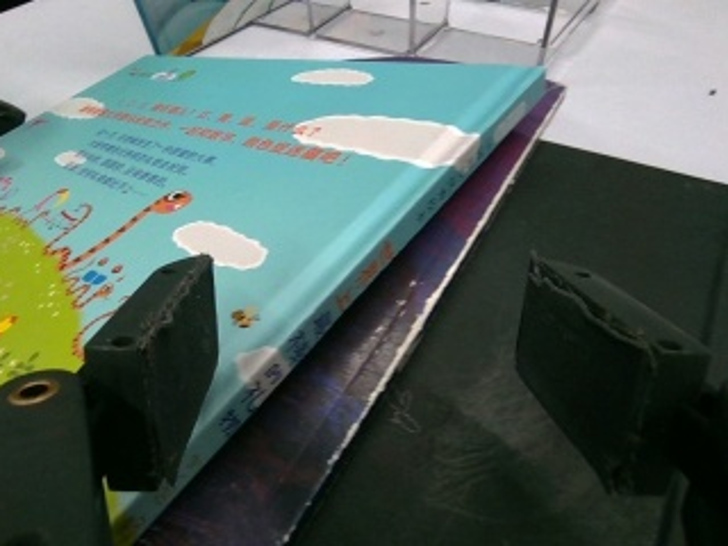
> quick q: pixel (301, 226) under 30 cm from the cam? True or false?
True
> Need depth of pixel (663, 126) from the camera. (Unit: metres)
Roughly 0.256 m.
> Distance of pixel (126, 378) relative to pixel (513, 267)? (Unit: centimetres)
roughly 11.6 cm
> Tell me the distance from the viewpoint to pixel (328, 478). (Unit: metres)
Approximately 0.108 m.
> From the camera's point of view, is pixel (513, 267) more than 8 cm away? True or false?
True
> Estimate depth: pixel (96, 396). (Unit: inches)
2.5 in or so.
